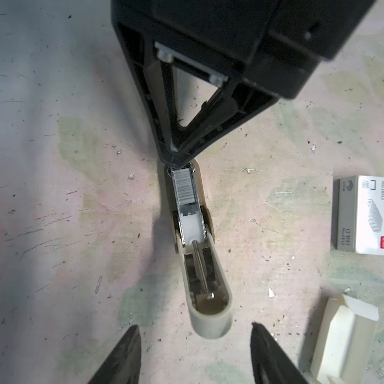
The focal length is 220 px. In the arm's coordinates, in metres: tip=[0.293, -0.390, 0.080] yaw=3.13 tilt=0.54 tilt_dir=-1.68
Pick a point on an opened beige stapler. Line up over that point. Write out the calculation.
Opened beige stapler: pixel (197, 233)
Going straight down, the gripper lands at: (191, 323)
Gap right in the image: about 0.006 m
Gap up in the image: about 0.039 m
Image right, in the arm's axes = (cos(yaw), sin(yaw)) = (cos(3.13), sin(3.13)) = (-1.000, 0.012)
Image up, in the arm's axes = (-sin(yaw), cos(yaw)) = (-0.012, -1.000)
Move = gap right * image right + gap up * image up = 0.006 * (-1.000, 0.012) + 0.039 * (-0.012, -1.000) = (-0.006, -0.039) m
New position = tip + move = (0.293, -0.390) + (-0.006, -0.039) = (0.287, -0.429) m
Length of the move = sqrt((-0.006)^2 + (-0.039)^2) = 0.039 m
Lined up to begin with (within 0.02 m)? 0.039 >= 0.02, so no
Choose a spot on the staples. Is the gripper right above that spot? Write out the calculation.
Staples: pixel (184, 189)
Going straight down, the gripper lands at: (191, 323)
Gap right in the image: about -0.003 m
Gap up in the image: about 0.066 m
Image right, in the arm's axes = (cos(yaw), sin(yaw)) = (cos(3.13), sin(3.13)) = (-1.000, 0.012)
Image up, in the arm's axes = (-sin(yaw), cos(yaw)) = (-0.012, -1.000)
Move = gap right * image right + gap up * image up = -0.003 * (-1.000, 0.012) + 0.066 * (-0.012, -1.000) = (0.002, -0.066) m
New position = tip + move = (0.293, -0.390) + (0.002, -0.066) = (0.295, -0.456) m
Length of the move = sqrt(0.002^2 + (-0.066)^2) = 0.066 m
Lined up (within 0.02 m)? 0.066 >= 0.02, so no
